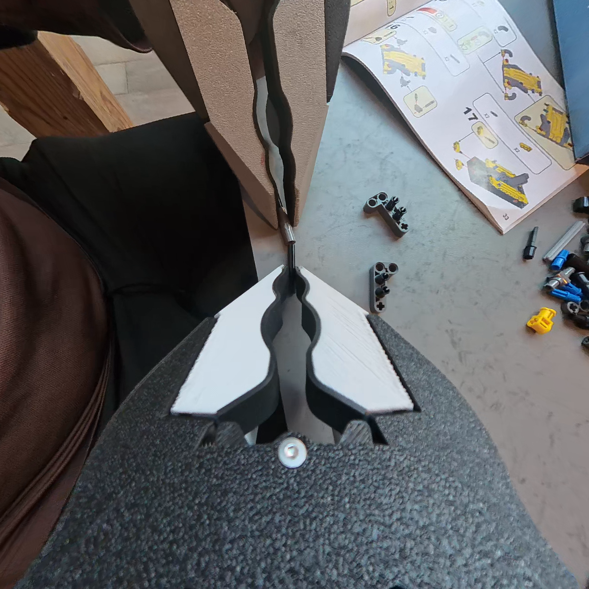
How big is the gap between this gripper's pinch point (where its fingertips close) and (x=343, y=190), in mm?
68

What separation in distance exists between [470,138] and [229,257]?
267mm

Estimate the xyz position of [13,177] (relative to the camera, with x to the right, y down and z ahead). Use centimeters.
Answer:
(-30.6, -12.7, 26.9)

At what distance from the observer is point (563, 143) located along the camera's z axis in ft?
0.590

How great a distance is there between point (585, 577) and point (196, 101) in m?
0.299

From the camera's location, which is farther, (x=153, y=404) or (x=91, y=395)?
(x=91, y=395)

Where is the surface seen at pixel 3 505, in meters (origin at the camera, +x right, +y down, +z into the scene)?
(-0.198, 0.144, 0.169)

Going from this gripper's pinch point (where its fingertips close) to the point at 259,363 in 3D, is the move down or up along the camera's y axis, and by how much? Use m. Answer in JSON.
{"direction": "down", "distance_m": 0.035}

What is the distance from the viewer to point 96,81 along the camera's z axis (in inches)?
27.06

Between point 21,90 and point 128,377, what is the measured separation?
78.5 centimetres

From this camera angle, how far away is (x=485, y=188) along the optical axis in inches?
6.63

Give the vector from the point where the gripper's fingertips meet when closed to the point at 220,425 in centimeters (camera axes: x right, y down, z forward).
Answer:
(-1.8, 4.7, -9.1)

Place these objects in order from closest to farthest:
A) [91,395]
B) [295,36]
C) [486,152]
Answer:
[295,36]
[486,152]
[91,395]

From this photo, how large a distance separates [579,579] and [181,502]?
0.214 metres

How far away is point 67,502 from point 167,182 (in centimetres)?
30.7

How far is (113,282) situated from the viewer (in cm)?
24.9

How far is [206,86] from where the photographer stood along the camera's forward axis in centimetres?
10.6

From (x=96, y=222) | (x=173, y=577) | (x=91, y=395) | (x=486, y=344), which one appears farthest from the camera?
(x=96, y=222)

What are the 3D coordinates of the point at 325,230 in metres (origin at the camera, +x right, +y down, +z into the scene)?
(0.020, -0.041, 0.161)

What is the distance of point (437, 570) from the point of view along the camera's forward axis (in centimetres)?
3.8

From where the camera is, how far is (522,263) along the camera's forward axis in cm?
16.2

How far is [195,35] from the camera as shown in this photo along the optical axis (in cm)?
9.8

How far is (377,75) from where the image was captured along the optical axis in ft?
0.575

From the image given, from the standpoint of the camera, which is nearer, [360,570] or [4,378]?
[360,570]

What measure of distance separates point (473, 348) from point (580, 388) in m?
0.066

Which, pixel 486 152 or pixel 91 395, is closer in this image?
pixel 486 152

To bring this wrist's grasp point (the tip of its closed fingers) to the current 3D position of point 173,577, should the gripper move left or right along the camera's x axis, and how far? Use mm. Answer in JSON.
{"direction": "left", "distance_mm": 18}
